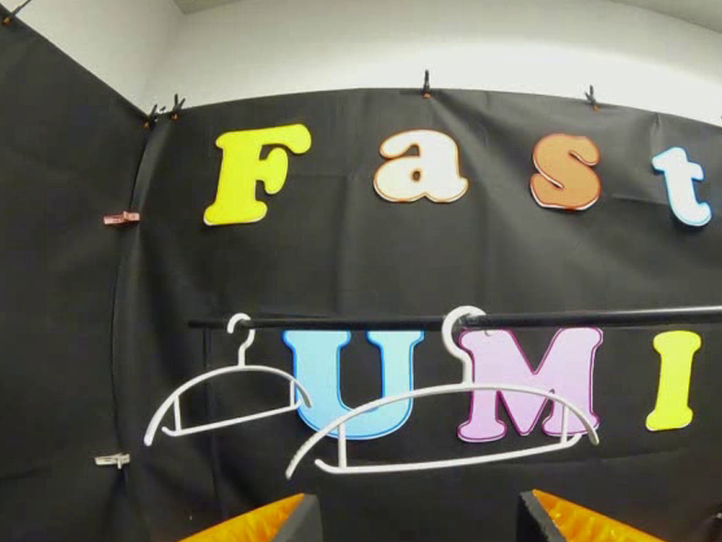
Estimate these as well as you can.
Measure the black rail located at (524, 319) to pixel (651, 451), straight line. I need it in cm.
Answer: About 83.9 cm
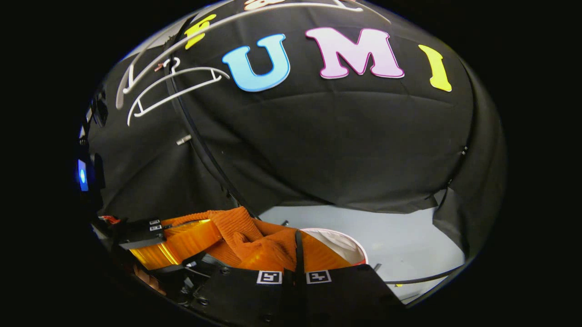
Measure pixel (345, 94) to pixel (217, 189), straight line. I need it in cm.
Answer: About 125.7 cm
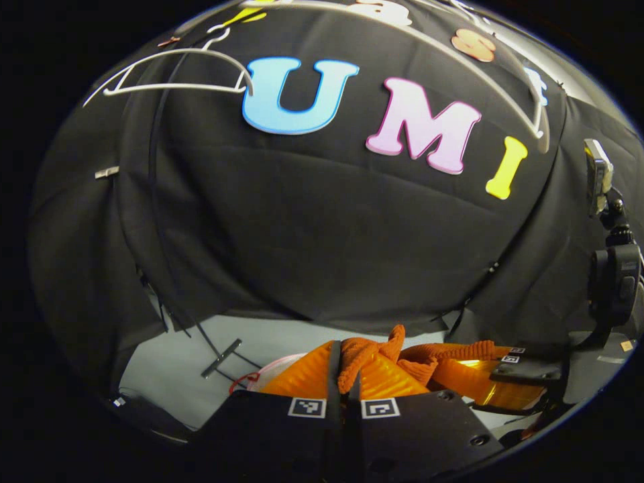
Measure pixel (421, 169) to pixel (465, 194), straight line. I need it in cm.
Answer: About 21.9 cm
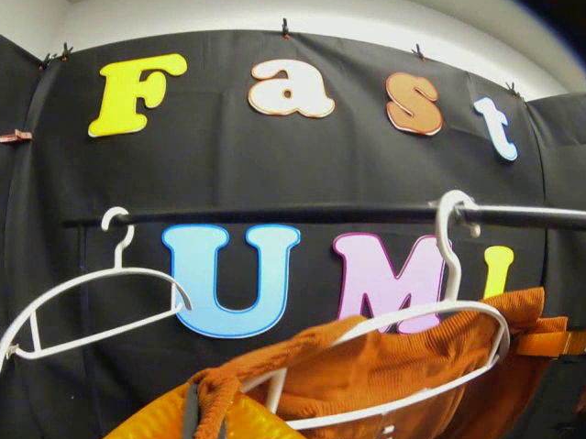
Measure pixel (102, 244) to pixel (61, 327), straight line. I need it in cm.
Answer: About 31.9 cm
